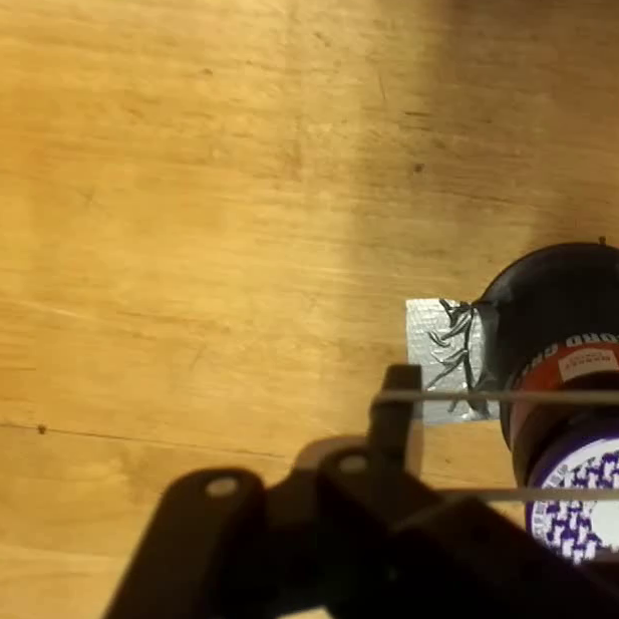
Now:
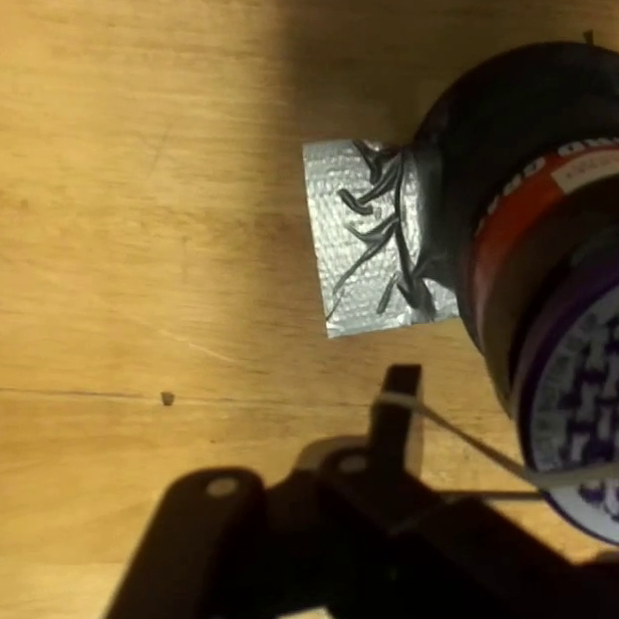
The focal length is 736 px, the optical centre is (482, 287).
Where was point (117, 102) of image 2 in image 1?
[291, 272]
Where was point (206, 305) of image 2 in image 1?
[333, 400]
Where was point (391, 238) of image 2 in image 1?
[461, 363]
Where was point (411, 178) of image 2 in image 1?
[476, 327]
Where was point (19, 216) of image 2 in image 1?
[222, 337]
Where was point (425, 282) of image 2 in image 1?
[483, 393]
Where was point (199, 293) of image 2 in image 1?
[330, 392]
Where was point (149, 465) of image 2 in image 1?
hidden
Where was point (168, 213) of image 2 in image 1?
[315, 340]
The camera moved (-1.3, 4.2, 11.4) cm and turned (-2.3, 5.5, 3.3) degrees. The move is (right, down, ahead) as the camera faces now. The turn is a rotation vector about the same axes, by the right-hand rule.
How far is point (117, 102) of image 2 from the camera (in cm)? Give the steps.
Same point in image 1: (291, 272)
Lens distortion: small
With the camera's turn undone = (291, 272) rotated by (2.3, -5.5, -3.3) degrees = (212, 255)
Disparity in y = 255 - 102 = 153 px
Pixels from centre = 255 - 287 = -32 px
Depth = (focal length × move down - pixels from centre × move ahead) / disparity = (736 × 4.2 - (-32) × 11.4) / 153 = (3091.2 - (-364.8)) / 153 = 3456 / 153 = 22.6 cm
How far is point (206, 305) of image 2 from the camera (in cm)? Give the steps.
Same point in image 1: (333, 400)
Lens distortion: small
With the camera's turn undone = (333, 400) rotated by (2.3, -5.5, -3.3) degrees = (265, 383)
Disparity in y = 383 - 305 = 78 px
Pixels from centre = 383 - 287 = 96 px
Depth = (focal length × move down - pixels from centre × move ahead) / disparity = (736 × 4.2 - 96 × 11.4) / 78 = (3091.2 - 1094.4) / 78 = 1996.8 / 78 = 25.6 cm
